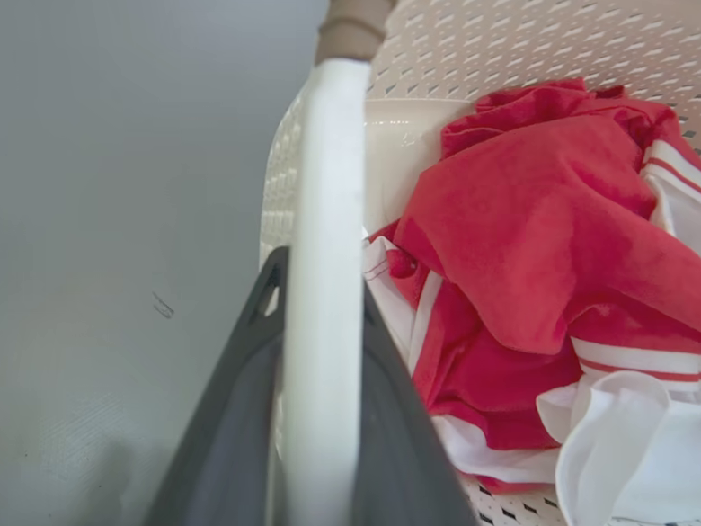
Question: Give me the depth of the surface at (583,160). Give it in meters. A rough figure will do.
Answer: I'd say 0.18 meters.

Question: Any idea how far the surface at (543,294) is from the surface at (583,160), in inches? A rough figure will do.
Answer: It comes to 2 inches.

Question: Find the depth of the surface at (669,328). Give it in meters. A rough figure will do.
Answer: 0.19 meters from the camera.

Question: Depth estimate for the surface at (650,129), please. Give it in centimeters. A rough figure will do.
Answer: The depth is 21 centimeters.

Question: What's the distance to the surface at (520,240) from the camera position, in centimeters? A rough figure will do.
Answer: The depth is 17 centimeters.

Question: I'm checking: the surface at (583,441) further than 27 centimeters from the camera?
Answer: No.

